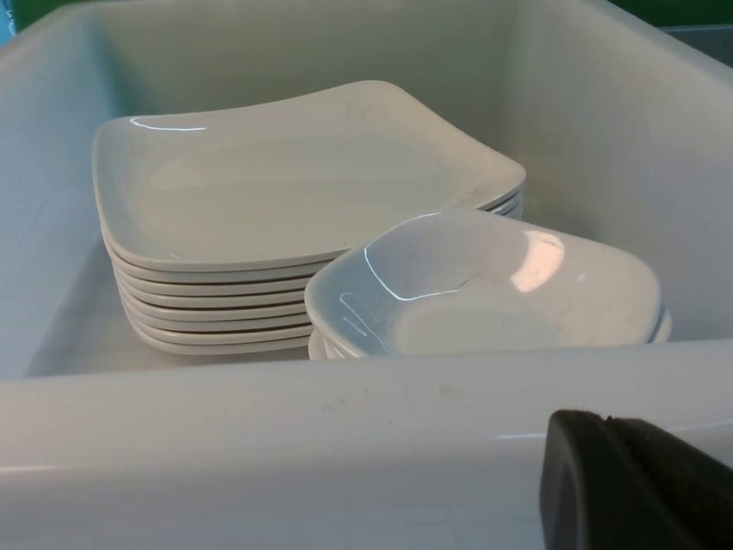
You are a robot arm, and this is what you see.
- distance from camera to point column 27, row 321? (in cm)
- Roughly 37.5 cm.
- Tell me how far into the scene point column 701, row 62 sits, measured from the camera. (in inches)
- Roughly 12.9 in.
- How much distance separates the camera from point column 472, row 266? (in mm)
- Roughly 303 mm.
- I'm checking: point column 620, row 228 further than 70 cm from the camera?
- No.
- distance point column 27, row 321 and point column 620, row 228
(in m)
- Roughly 0.331 m.
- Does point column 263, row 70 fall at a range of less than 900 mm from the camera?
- Yes.
